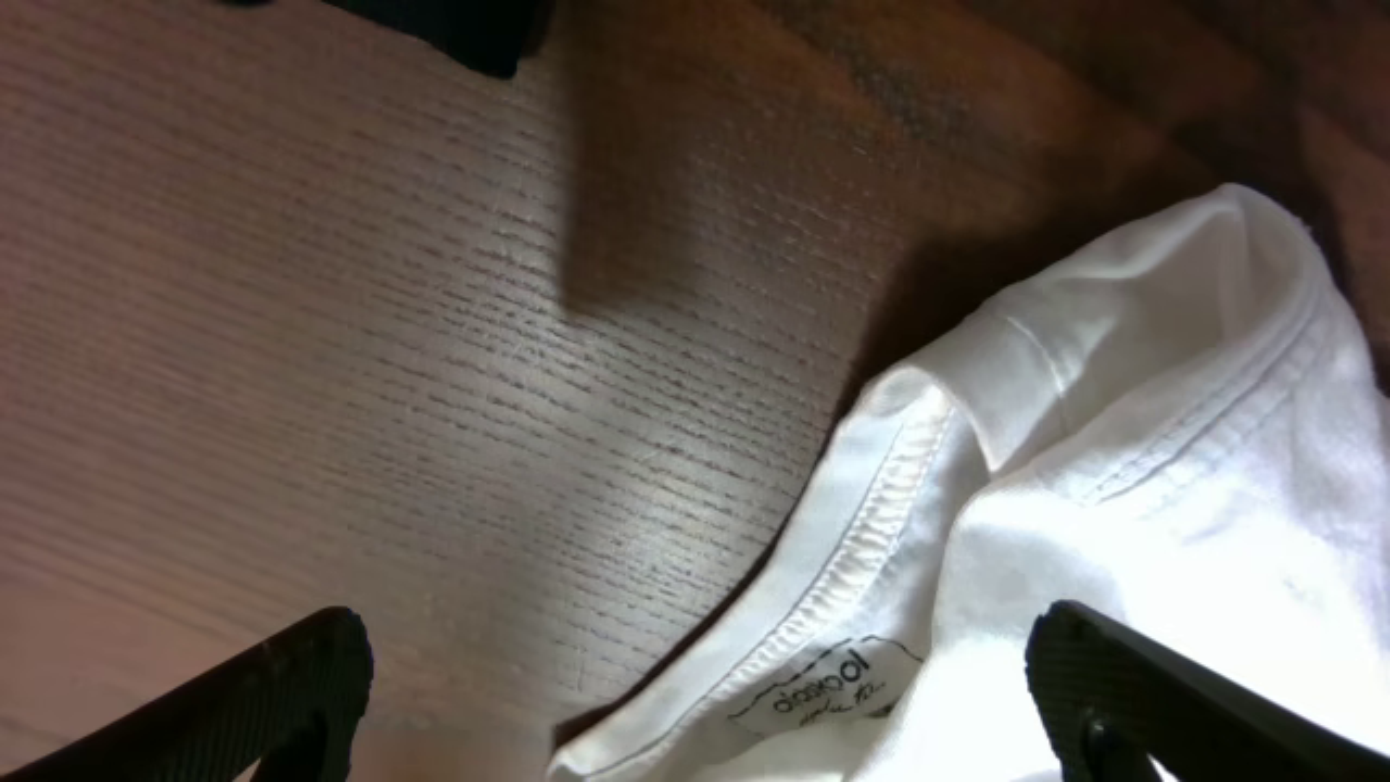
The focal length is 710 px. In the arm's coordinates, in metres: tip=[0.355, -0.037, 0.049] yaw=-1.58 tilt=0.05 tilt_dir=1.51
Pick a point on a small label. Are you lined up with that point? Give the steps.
Small label: pixel (852, 683)
Spot straight below the gripper: (710, 427)
Gap right in the image ≈ 0.036 m
Gap up in the image ≈ -0.069 m
Image right, in the arm's axes = (cos(yaw), sin(yaw)) = (cos(-1.58), sin(-1.58)) = (-0.009, -1.000)
Image up, in the arm's axes = (-sin(yaw), cos(yaw)) = (1.000, -0.009)
Move = gap right × image right + gap up × image up = 0.036 × (-0.009, -1.000) + (-0.069) × (1.000, -0.009) = (-0.069, -0.035) m
Target = tip + move = (0.355, -0.037) + (-0.069, -0.035) = (0.286, -0.072) m
Distance to move = √((-0.069)² + (-0.035)²) = 0.077 m
Lined up (within 0.02 m)? 0.077 ≥ 0.02, so no
